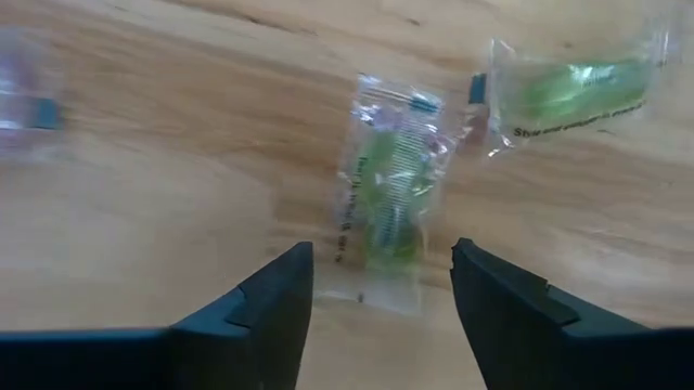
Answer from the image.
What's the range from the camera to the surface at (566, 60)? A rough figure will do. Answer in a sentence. I'd say 12 cm.
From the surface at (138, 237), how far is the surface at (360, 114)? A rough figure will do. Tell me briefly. Best guess: 8 cm.
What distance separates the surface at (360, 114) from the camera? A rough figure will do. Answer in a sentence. I'd estimate 12 cm.
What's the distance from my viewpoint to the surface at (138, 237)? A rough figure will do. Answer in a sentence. The camera is 11 cm from the surface at (138, 237).
